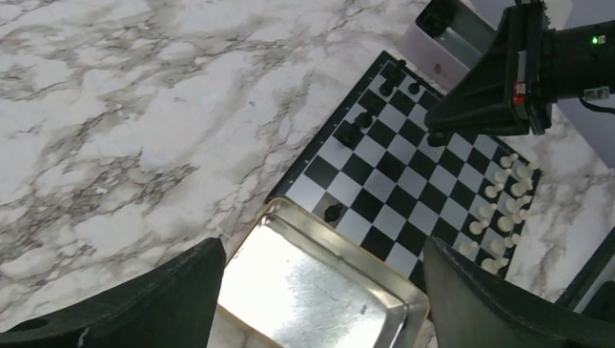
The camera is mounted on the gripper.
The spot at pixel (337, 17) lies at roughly 59.3 centimetres from the camera.
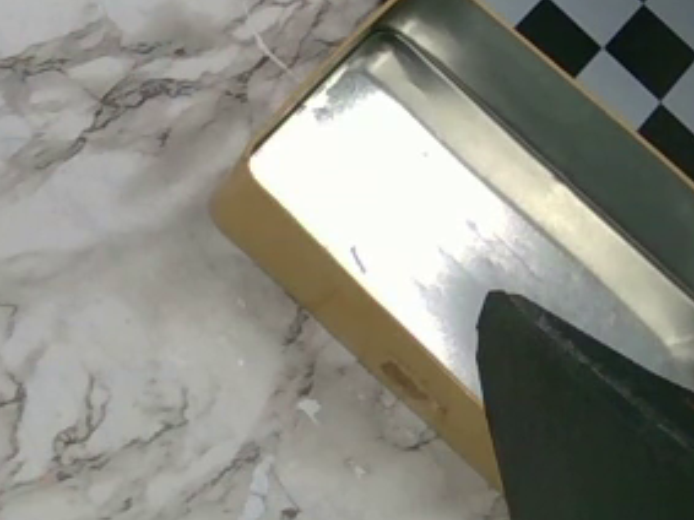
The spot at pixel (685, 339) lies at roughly 43.3 centimetres from the camera.
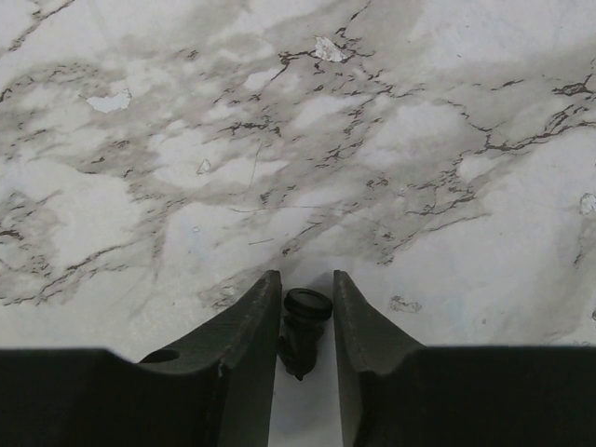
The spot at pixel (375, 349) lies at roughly 7.5 centimetres from the camera.
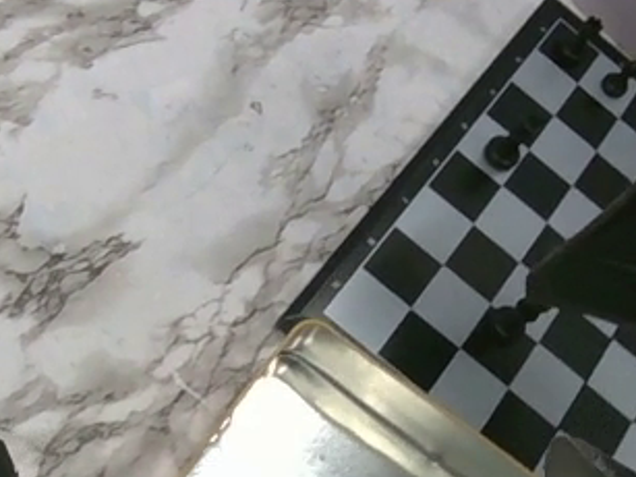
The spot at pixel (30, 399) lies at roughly 39.2 centimetres from the camera.
